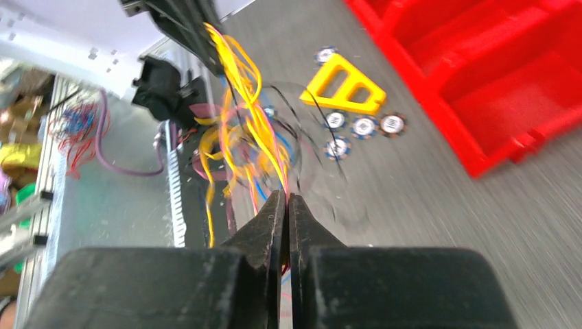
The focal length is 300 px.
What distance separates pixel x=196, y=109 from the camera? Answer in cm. The depth is 58.2cm.
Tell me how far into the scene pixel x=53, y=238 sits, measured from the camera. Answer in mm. About 679mm.
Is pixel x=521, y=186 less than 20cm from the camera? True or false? false
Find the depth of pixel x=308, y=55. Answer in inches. Pixel x=308, y=55 sits about 21.3in away.
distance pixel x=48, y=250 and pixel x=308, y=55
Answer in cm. Straight line: 72.0cm.
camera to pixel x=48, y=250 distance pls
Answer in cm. 67.1cm.
